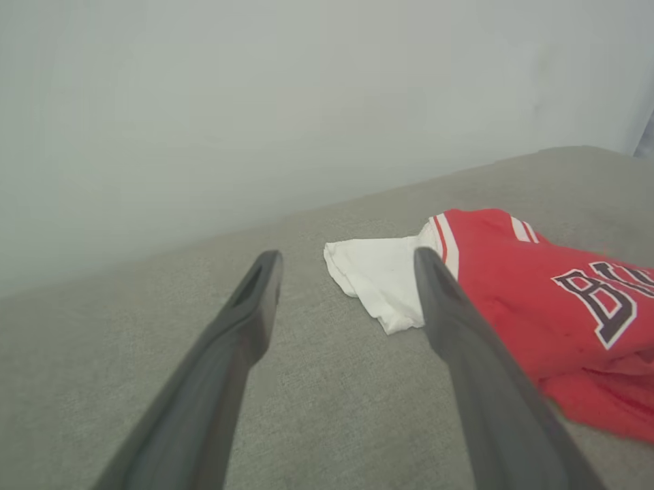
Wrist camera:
Of the spot at pixel (355, 355) and the spot at pixel (285, 47), the camera is farther from the spot at pixel (285, 47).
The real-world distance between the spot at pixel (72, 401) and the spot at pixel (285, 47) is approximately 18.3 in.
The spot at pixel (485, 85) is at a depth of 24.1 in.
A straight line from the spot at pixel (485, 85) to the spot at pixel (355, 355) would be 24.0 in long.
The camera sees the spot at pixel (72, 401) at a depth of 9.7 in.
The spot at pixel (419, 197) has a depth from the camera of 16.9 in.
